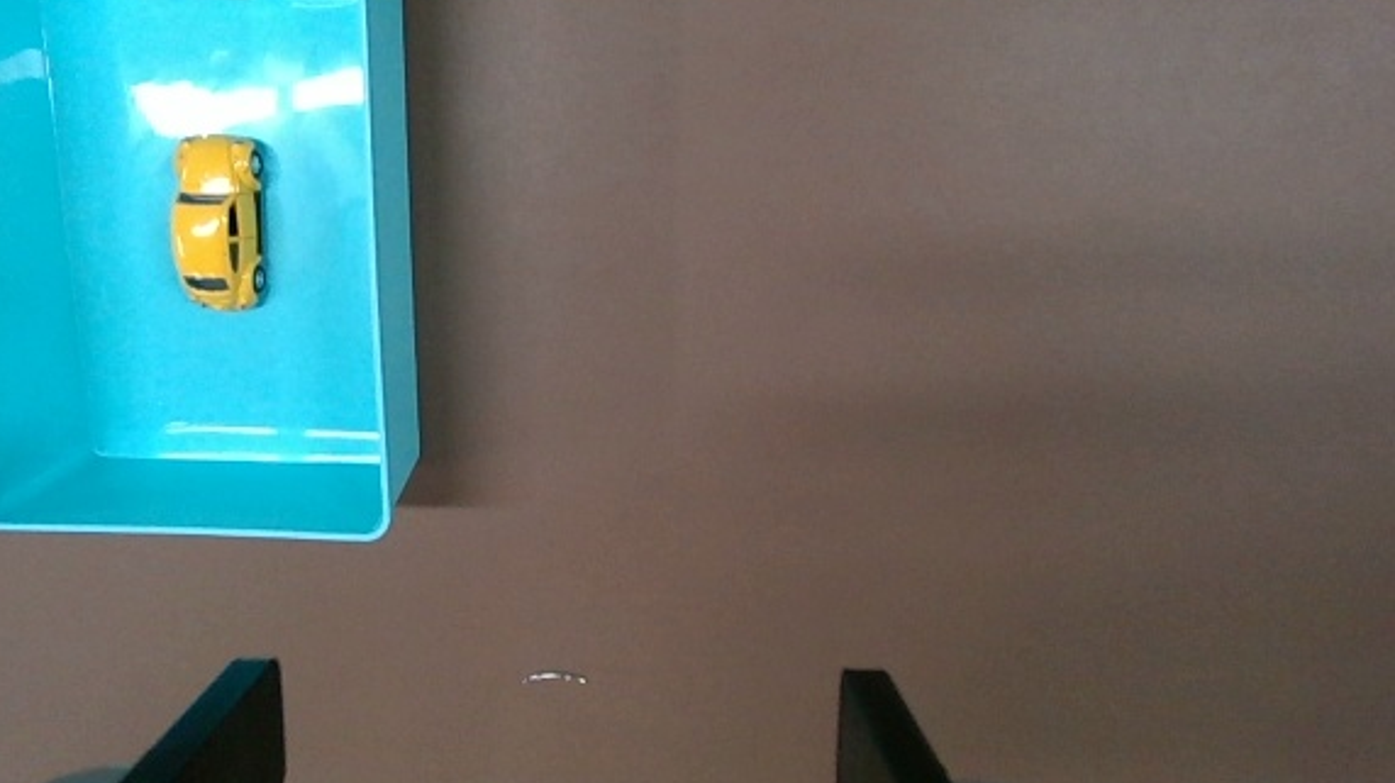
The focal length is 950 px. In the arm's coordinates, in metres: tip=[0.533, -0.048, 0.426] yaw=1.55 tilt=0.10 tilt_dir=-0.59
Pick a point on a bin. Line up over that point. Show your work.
Bin: pixel (391, 208)
Spot straight below the gripper: (644, 343)
Gap right in the picture: about -0.137 m
Gap up in the picture: about 0.087 m
Picture right, in the arm's axes = (cos(yaw), sin(yaw)) = (cos(1.55), sin(1.55)) = (0.021, 1.000)
Picture up, in the arm's axes = (-sin(yaw), cos(yaw)) = (-1.000, 0.021)
Move = gap right * picture right + gap up * picture up = -0.137 * (0.021, 1.000) + 0.087 * (-1.000, 0.021) = (-0.090, -0.135) m
New position = tip + move = (0.533, -0.048) + (-0.090, -0.135) = (0.443, -0.183) m
Distance to move = sqrt((-0.090)^2 + (-0.135)^2) = 0.162 m
Lined up already (within 0.02 m)? 0.162 >= 0.02, so no
